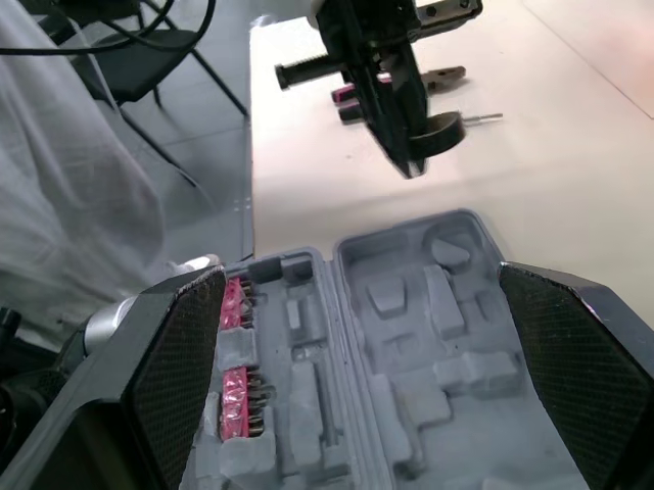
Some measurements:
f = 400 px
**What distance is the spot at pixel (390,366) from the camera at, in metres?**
0.268 m

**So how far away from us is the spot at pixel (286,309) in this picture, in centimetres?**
31.5 cm

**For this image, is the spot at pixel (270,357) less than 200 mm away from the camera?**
no

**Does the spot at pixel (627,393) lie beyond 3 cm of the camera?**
yes

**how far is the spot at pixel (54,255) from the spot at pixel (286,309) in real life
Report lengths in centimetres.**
56.7 cm

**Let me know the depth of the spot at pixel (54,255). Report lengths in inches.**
26.6 in

